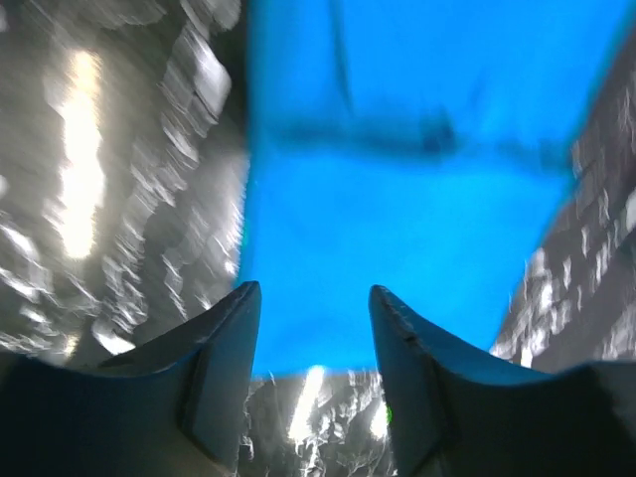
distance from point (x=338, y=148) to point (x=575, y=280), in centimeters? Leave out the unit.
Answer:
27.8
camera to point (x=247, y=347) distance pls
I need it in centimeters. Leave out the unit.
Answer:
12.1
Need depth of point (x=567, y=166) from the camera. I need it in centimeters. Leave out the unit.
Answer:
28.5
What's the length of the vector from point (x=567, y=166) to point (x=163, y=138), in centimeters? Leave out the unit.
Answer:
28.0
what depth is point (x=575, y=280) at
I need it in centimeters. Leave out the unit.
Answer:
35.9
